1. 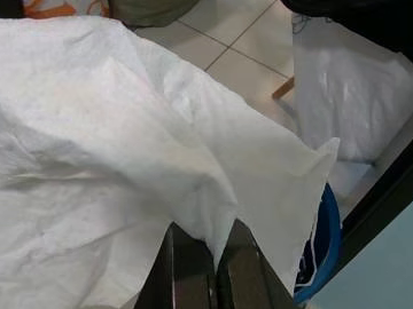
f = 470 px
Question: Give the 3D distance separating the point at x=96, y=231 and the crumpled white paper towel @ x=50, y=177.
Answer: 19 millimeters.

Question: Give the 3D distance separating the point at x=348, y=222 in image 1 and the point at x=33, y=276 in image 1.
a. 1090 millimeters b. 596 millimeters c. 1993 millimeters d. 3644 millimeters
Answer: b.

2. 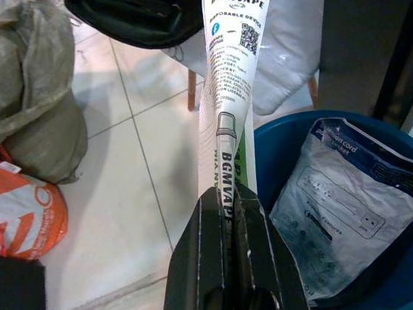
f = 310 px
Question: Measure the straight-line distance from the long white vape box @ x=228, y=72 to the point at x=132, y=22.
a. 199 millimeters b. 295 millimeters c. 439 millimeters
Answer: c.

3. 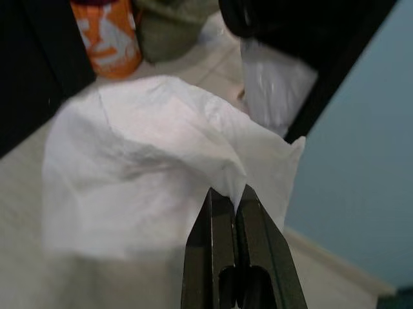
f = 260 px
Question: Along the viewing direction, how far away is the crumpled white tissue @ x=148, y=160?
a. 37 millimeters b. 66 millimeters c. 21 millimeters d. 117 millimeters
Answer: d.

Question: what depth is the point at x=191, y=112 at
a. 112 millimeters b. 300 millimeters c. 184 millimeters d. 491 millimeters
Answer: a.

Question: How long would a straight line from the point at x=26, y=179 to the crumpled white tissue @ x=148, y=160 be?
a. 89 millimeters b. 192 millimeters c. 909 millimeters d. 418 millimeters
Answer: c.

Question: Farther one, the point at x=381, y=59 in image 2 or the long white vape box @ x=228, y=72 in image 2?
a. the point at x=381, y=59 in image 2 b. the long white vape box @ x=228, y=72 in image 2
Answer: a.

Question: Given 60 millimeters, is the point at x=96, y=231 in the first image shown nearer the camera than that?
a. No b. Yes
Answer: a.

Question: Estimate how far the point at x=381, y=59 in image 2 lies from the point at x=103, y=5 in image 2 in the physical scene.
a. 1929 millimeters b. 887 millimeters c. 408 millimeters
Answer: c.

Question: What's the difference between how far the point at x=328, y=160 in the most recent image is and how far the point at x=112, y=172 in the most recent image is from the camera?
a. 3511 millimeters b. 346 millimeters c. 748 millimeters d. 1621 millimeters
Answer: b.

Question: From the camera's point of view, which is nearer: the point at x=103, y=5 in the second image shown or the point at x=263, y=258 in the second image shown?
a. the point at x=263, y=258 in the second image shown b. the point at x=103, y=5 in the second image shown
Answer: a.

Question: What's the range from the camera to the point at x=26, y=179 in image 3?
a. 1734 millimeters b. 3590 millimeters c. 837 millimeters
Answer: c.

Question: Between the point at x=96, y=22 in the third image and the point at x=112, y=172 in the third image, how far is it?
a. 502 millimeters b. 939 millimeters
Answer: b.

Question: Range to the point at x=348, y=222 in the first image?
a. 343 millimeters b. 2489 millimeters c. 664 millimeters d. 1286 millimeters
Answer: c.

